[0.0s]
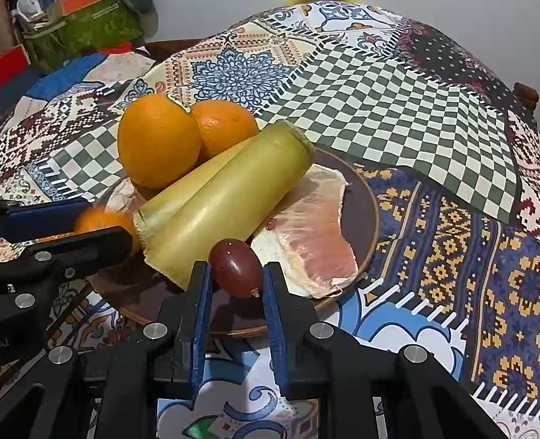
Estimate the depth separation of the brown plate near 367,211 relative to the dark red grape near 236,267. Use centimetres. 6.5
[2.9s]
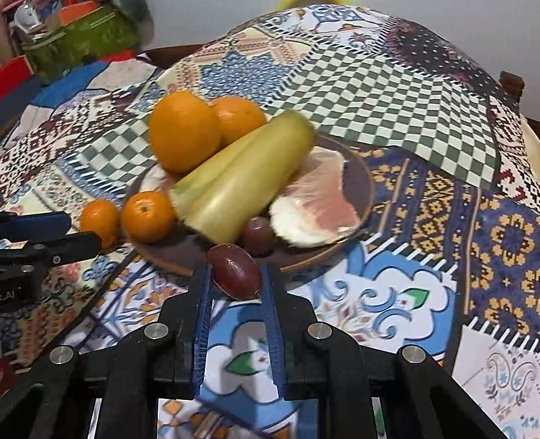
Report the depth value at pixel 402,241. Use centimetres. 19.6
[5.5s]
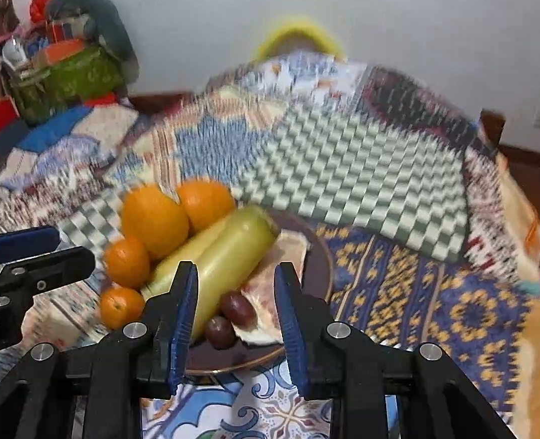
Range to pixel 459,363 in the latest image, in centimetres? 18.8
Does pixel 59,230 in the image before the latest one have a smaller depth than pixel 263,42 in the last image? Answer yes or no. yes
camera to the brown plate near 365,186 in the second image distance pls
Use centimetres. 21.4
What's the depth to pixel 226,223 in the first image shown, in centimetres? 15.1
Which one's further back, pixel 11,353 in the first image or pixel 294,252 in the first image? pixel 294,252 in the first image
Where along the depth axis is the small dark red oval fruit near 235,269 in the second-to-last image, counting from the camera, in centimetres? 12.4
